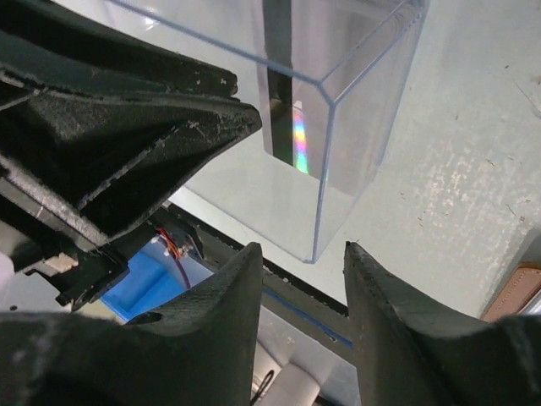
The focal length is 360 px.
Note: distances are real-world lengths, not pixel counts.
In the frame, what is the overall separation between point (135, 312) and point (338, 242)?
1.799ft

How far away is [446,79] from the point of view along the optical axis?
12.8 cm

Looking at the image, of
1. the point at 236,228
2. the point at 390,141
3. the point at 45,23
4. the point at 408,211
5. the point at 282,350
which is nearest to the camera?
the point at 45,23

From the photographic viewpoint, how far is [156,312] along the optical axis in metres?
0.077

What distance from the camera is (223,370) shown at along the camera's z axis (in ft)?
0.244

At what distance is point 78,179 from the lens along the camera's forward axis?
0.134 meters

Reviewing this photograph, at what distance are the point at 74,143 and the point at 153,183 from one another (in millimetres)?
35

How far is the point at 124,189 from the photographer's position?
153 mm

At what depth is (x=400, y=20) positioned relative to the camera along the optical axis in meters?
0.124

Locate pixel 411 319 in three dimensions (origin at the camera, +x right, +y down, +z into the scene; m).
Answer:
(0.027, 0.022, 0.067)

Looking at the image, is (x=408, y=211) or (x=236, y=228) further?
(x=236, y=228)

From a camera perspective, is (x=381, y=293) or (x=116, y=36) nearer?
(x=381, y=293)

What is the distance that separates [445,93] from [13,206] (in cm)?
15.6

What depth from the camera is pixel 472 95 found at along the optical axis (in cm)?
12.6

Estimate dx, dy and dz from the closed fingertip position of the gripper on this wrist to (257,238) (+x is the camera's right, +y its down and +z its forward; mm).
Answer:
(-25, 15, 198)

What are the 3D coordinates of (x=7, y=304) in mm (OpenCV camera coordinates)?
(-258, 100, 381)

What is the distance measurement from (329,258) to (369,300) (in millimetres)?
203

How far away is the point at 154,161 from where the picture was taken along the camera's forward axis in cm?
15.2

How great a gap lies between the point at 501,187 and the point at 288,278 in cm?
25.5

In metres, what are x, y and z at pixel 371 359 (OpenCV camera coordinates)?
(0.024, 0.037, 0.084)

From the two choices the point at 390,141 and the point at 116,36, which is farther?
the point at 390,141

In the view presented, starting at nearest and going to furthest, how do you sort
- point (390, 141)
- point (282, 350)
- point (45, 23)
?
point (45, 23) → point (390, 141) → point (282, 350)

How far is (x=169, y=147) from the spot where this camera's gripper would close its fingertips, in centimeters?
6.7

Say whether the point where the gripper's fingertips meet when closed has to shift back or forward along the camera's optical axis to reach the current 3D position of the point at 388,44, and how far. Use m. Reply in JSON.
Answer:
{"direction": "back", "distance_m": 0.020}

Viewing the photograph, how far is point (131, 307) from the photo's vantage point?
2.261 feet

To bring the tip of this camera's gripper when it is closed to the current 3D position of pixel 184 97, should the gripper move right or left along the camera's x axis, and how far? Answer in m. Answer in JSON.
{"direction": "left", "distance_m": 0.045}

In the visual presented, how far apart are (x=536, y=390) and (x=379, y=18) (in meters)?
0.130
